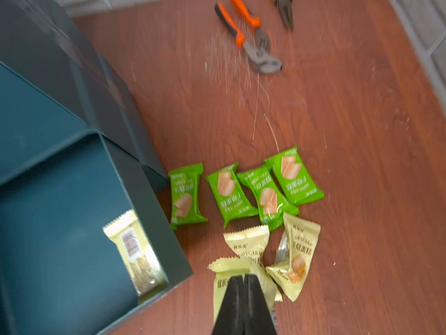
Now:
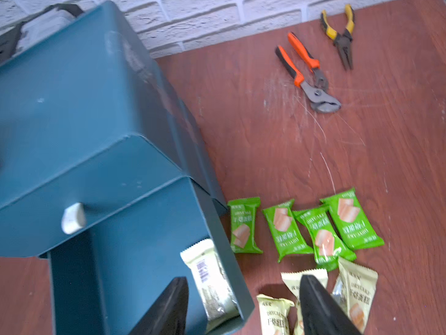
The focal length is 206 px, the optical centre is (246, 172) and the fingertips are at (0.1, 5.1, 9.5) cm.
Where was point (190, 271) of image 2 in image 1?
[115, 247]
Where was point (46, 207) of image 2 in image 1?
out of view
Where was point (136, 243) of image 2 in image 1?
[46, 227]
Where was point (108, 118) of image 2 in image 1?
out of view
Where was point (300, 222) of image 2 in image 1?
[244, 184]
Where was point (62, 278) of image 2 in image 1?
out of view
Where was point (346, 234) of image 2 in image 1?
[289, 191]
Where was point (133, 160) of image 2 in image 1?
[0, 102]
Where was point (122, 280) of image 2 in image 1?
[32, 272]
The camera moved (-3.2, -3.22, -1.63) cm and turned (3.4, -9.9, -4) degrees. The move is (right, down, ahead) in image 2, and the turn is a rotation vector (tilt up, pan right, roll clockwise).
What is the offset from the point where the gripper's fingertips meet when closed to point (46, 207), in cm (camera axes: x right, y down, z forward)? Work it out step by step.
Same point in image 1: out of view, so can't triangulate
Depth by eye ≈ 16.4 cm
Right of the camera ≈ -16.0 cm
Down from the camera ≈ 2.6 cm
Offset = (right, down, depth) − fingertips = (-16.0, 2.6, 16.4) − (0.1, 5.1, 9.5) = (-16.1, -2.5, 6.9) cm
Between the fingers? no
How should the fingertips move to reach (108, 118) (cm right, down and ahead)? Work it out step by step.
Same point in image 1: out of view, so can't triangulate
Depth by eye ≈ 15.5 cm
Right of the camera ≈ -10.4 cm
Down from the camera ≈ -3.8 cm
Offset = (right, down, depth) − fingertips = (-10.4, -3.8, 15.5) − (0.1, 5.1, 9.5) = (-10.5, -8.9, 6.0) cm
Between the fingers? no
